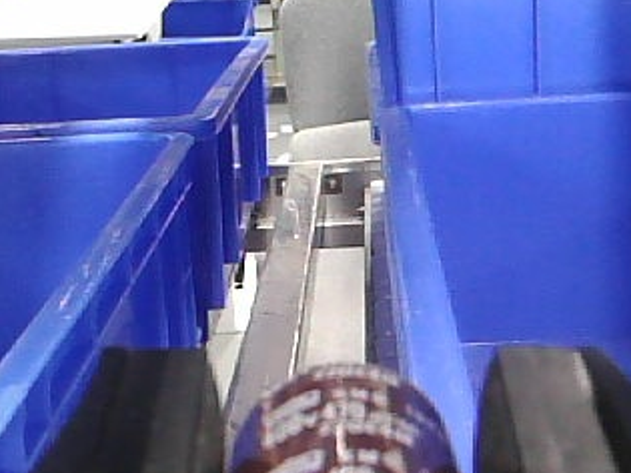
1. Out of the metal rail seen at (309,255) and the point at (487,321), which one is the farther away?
the metal rail seen at (309,255)
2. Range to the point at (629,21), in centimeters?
60.3 cm
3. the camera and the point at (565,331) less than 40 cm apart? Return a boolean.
false
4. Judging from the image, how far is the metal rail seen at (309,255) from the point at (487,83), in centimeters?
30.5 cm
